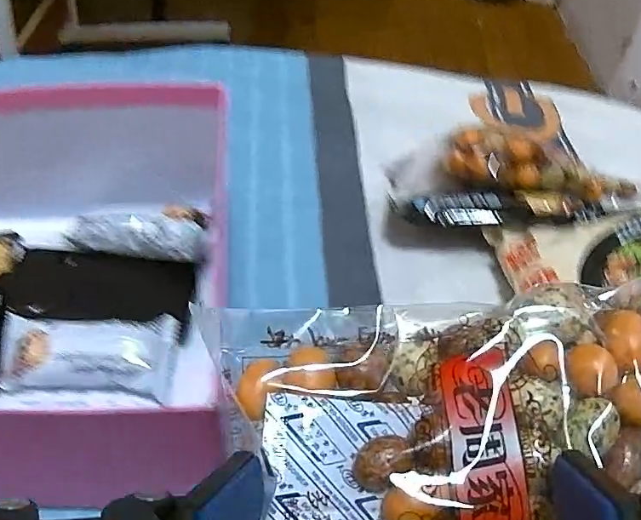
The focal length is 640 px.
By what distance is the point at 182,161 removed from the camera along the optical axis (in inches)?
15.48

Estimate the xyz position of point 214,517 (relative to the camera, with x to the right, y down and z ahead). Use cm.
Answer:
(-2.0, 4.6, 10.8)

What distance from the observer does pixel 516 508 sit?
0.142 metres

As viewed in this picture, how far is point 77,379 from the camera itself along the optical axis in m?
0.330

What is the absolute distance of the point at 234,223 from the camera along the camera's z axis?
432mm

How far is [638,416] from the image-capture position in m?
0.150

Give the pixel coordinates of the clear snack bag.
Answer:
[466, 446]

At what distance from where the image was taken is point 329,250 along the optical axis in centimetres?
42.1

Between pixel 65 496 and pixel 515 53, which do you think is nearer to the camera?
pixel 65 496

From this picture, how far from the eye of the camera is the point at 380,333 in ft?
0.558

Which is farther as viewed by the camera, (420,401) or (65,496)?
(65,496)

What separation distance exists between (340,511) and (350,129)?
0.392 metres

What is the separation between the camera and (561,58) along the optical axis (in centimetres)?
149.9

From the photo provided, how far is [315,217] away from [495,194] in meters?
0.124

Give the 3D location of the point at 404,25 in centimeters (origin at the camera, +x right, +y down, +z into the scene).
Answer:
(19.6, -59.0, 150.8)

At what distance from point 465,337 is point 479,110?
41.2 cm

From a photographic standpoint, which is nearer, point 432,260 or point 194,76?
point 432,260

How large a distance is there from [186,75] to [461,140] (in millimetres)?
267
